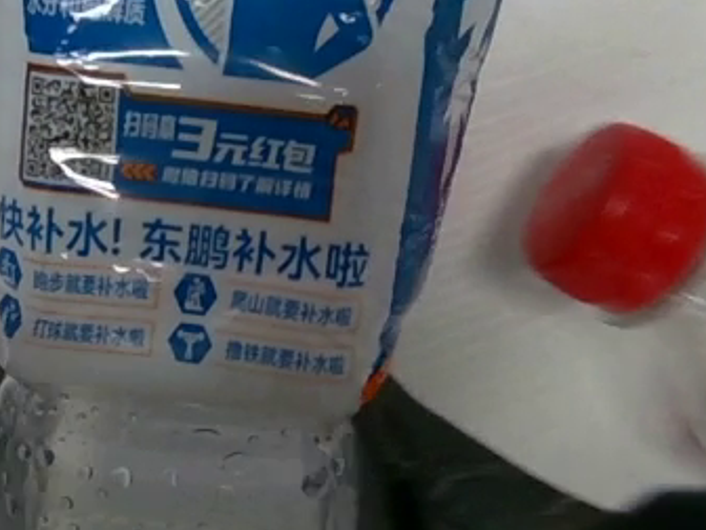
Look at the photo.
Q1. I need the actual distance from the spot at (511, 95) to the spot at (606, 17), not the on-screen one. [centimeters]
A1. 2.3 centimetres

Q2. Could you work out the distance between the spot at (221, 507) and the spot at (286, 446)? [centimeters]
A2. 1.1 centimetres

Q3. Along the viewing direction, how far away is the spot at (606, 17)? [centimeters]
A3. 16.8 centimetres

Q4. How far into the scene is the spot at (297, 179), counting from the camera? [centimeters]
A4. 8.4 centimetres

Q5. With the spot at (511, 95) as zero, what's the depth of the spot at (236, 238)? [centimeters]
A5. -8.6 centimetres

